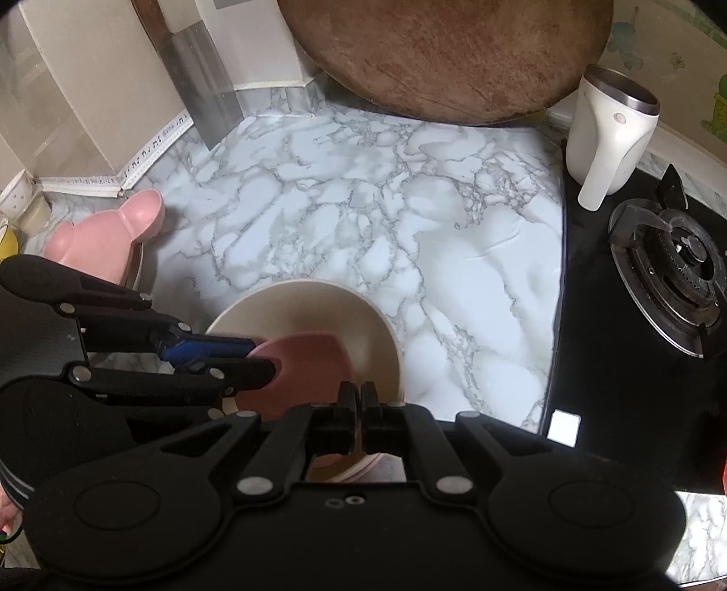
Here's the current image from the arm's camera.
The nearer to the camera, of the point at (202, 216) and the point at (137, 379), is the point at (137, 379).
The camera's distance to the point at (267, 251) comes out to 31.9 cm.
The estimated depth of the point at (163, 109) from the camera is 34.9 cm.
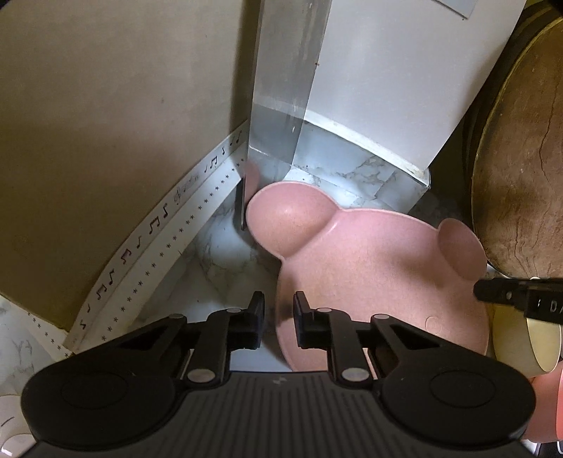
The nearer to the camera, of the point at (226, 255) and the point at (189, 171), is the point at (189, 171).
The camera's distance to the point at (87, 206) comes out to 7.5 cm.
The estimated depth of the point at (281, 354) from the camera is 16.5 cm.
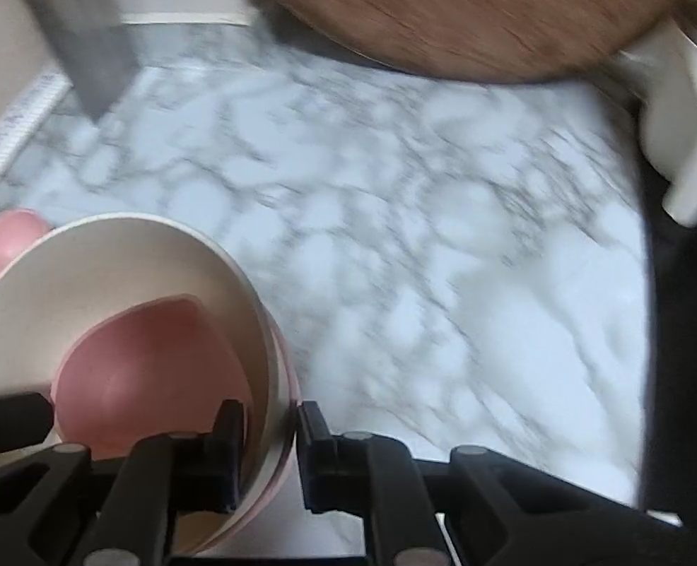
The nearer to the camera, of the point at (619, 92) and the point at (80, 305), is the point at (80, 305).
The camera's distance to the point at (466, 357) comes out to 31.1 cm.
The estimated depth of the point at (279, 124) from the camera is 42.3 cm.
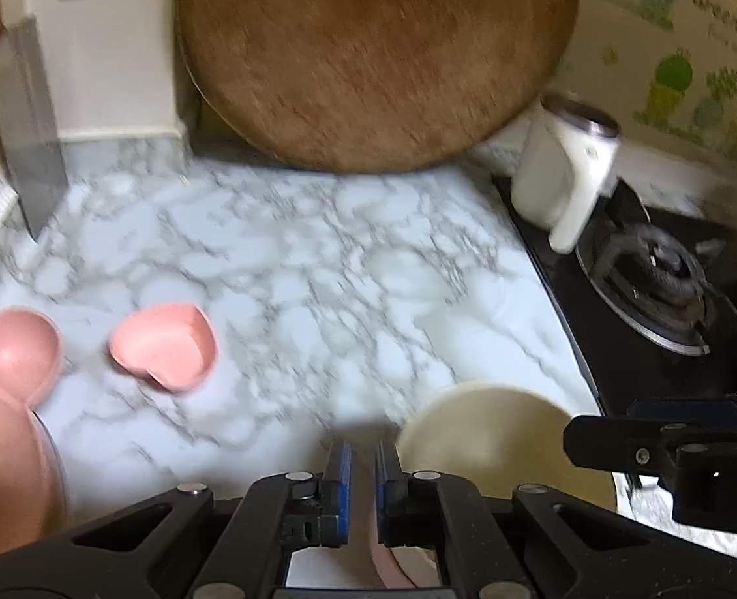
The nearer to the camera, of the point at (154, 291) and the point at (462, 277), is the point at (154, 291).
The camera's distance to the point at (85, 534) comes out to 6.8 cm.
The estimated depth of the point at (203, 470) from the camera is 26.9 cm.
